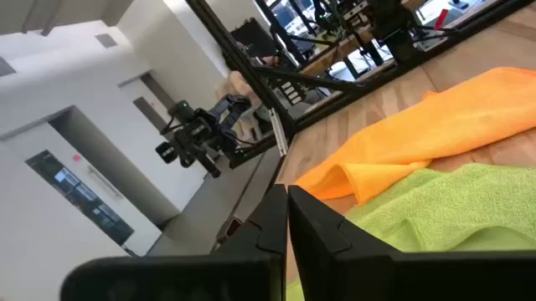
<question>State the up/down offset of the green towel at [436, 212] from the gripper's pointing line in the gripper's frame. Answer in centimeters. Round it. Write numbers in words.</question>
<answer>eleven centimetres down</answer>
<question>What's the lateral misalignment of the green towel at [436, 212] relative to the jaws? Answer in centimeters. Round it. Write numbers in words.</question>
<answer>seventeen centimetres to the right</answer>
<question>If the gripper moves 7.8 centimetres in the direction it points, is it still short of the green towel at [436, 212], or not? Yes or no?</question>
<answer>yes</answer>
